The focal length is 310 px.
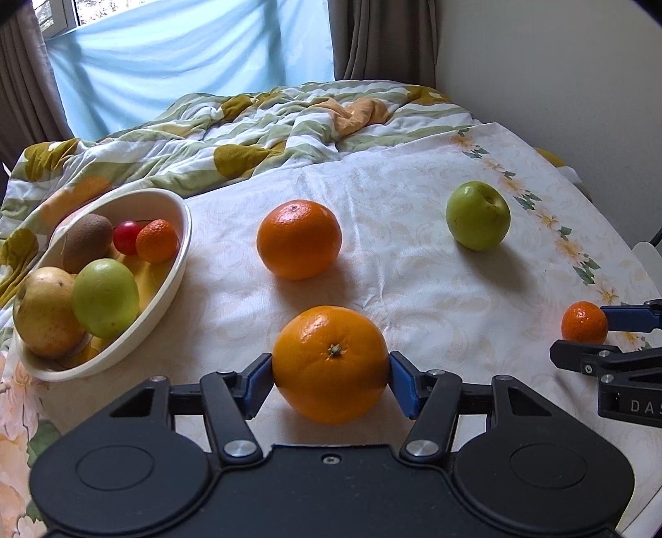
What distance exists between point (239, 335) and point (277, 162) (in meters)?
0.435

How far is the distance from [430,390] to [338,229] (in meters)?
0.126

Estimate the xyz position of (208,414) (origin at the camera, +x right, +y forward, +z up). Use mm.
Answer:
(-34, 76, -35)

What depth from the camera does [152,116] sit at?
1.067 metres

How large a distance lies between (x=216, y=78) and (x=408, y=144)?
3.942 feet

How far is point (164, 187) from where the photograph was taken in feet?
1.878

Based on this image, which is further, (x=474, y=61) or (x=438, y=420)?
(x=474, y=61)

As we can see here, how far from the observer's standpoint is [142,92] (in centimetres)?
96.8

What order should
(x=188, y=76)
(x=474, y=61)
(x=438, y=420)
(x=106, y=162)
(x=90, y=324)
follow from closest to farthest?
(x=438, y=420) < (x=90, y=324) < (x=106, y=162) < (x=474, y=61) < (x=188, y=76)

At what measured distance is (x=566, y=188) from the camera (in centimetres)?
25.2

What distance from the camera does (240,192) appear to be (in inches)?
10.90

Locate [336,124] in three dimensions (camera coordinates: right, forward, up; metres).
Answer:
(0.014, 0.687, 0.409)

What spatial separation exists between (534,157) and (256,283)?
13.54 inches

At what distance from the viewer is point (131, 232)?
0.703 feet

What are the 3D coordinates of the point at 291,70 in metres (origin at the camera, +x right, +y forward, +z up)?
(-0.178, 1.138, 0.997)

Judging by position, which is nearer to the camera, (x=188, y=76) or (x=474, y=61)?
(x=474, y=61)

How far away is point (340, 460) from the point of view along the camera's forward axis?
0.194 feet

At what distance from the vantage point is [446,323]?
7.12 inches

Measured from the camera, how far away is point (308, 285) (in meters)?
0.204

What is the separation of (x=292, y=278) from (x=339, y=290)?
31 millimetres

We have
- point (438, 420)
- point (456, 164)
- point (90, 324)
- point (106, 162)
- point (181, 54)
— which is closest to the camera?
point (438, 420)

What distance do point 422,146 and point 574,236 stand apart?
20.1 centimetres

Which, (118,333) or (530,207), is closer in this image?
(118,333)
